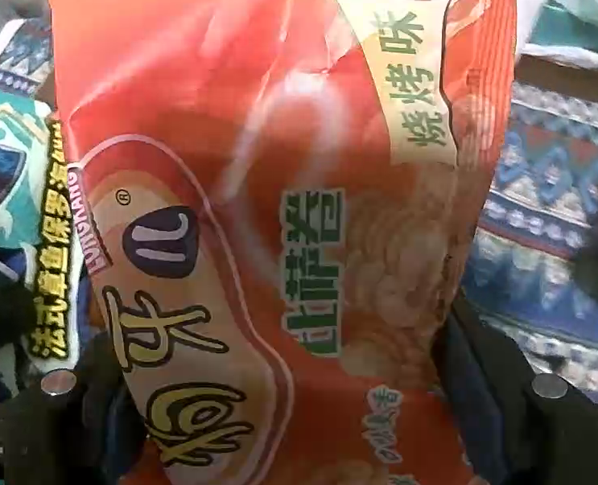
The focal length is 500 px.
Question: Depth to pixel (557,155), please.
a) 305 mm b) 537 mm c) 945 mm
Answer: a

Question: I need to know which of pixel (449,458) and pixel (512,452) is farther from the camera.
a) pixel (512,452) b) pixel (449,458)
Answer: b

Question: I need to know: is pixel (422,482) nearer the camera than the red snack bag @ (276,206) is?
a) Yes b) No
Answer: b

